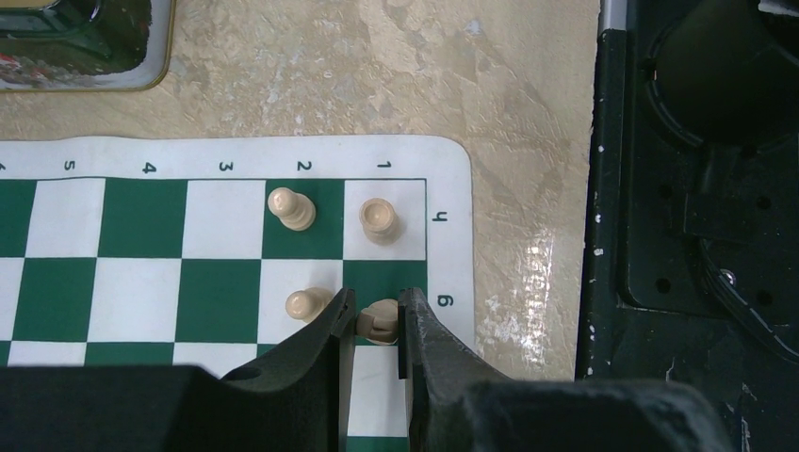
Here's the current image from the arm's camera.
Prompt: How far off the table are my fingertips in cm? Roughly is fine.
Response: 3 centimeters

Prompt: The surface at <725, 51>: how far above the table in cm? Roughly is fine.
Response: 5 centimeters

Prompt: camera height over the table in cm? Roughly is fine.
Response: 18 centimeters

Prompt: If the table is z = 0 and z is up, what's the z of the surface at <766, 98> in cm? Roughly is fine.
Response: 5 centimeters

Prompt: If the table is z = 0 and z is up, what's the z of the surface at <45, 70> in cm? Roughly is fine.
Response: 2 centimeters

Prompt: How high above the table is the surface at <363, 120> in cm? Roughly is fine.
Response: 0 centimeters

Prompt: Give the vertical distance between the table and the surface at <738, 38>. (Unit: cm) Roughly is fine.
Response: 6 centimeters

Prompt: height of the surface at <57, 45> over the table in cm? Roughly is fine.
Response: 4 centimeters

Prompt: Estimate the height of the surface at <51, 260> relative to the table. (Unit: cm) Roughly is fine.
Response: 0 centimeters

